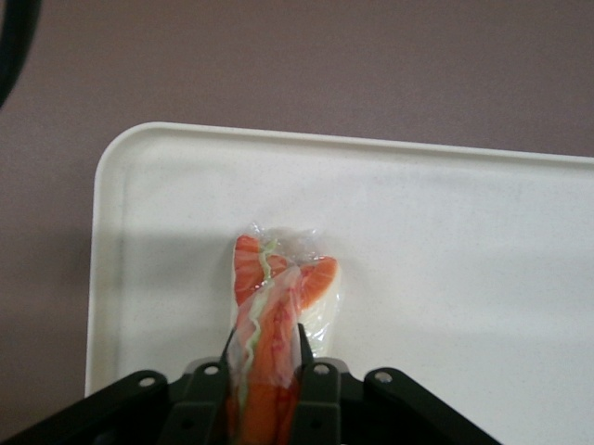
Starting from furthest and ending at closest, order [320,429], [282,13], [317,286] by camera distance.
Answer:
[282,13] > [317,286] > [320,429]

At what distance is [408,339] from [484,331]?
45mm

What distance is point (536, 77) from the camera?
0.673 feet

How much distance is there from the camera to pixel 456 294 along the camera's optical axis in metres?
0.209

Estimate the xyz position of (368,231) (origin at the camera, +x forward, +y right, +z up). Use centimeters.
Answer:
(20.6, 4.0, -0.2)

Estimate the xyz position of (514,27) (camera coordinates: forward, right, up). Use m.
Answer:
(0.204, 0.123, 0.114)

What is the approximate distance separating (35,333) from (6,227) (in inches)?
2.50

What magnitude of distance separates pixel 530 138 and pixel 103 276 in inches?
10.04

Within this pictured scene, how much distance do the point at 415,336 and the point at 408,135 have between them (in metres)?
0.116

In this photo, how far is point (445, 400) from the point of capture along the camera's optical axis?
210 millimetres

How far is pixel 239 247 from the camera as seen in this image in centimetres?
18.8

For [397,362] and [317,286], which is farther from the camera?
[397,362]

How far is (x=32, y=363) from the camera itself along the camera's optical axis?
0.685 feet

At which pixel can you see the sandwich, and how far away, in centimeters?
[277,316], 14.1 centimeters

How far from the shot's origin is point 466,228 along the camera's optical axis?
0.207 metres

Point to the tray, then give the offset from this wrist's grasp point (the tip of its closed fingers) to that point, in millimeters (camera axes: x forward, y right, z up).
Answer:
(445,241), offset (44, 97, 44)

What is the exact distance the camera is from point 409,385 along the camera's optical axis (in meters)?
0.108

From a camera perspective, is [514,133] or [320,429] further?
[514,133]

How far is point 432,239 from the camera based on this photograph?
0.680 feet
